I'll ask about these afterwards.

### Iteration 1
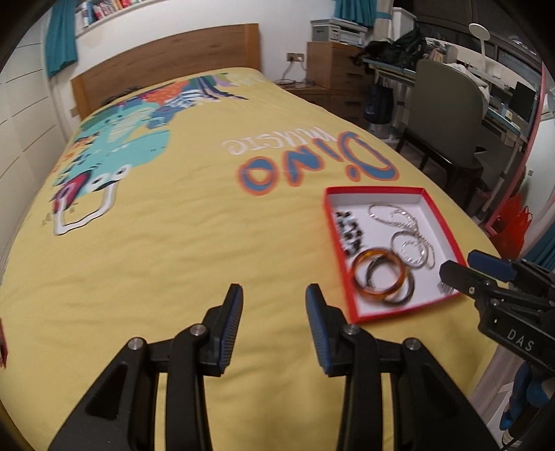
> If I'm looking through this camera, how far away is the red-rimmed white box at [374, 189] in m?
0.329m
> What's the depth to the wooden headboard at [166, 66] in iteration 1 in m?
1.075m

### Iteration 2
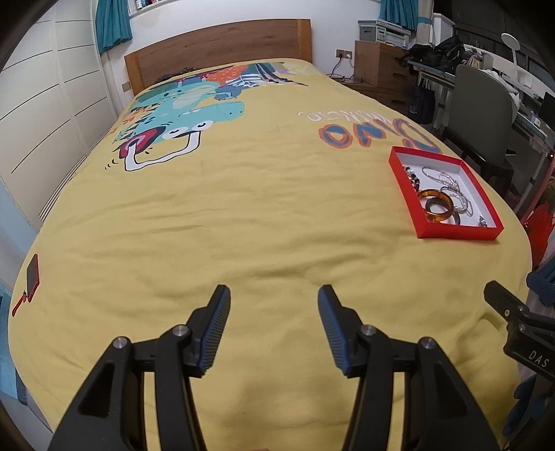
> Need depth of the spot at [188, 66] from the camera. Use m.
1.229m
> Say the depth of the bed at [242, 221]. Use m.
0.303m
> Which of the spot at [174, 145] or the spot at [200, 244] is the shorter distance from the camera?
The spot at [200, 244]
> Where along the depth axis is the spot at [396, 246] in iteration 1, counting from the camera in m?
0.293m
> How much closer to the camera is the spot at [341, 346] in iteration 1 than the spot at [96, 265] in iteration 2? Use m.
0.199m
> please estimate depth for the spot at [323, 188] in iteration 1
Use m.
0.374m
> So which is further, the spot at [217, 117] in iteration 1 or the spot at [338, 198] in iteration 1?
The spot at [217, 117] in iteration 1
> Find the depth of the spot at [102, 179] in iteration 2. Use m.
0.458m
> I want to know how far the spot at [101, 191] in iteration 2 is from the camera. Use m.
0.416m
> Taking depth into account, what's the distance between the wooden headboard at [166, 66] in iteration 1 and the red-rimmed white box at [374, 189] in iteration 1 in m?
1.712m
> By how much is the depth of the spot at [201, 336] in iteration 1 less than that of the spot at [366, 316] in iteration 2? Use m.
0.129m
